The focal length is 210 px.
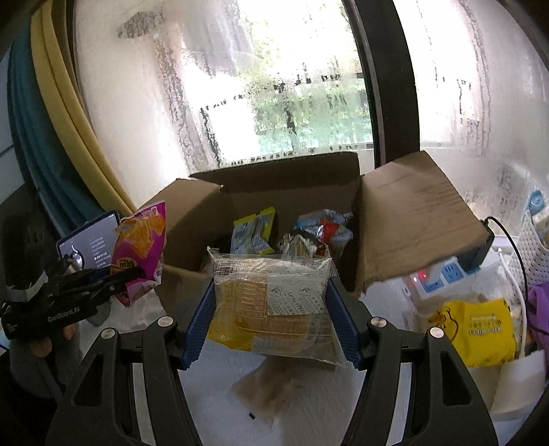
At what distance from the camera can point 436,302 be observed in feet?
0.65

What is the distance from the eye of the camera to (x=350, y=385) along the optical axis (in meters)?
0.18

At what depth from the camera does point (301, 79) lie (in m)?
0.29

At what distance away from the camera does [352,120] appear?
31.2 cm

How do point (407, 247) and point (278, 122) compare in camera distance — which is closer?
point (407, 247)

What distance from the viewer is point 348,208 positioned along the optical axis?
0.36 m

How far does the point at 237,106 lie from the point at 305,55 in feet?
0.50

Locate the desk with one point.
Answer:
(308, 412)

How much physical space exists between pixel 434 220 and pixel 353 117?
244 millimetres

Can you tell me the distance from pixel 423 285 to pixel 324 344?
8.16 inches

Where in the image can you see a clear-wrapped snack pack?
[270, 294]

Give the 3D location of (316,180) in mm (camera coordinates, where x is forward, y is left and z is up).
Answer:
(328, -72, 69)

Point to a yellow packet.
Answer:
[480,329]

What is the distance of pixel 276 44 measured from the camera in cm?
25.8

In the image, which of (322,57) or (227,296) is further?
(322,57)

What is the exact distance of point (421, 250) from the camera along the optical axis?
0.433 ft

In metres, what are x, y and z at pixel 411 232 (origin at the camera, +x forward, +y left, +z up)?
(0.154, -0.121, -0.007)

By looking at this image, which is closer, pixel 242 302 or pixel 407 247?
pixel 242 302

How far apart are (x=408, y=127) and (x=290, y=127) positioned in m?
0.20

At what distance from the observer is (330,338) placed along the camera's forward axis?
11.3cm
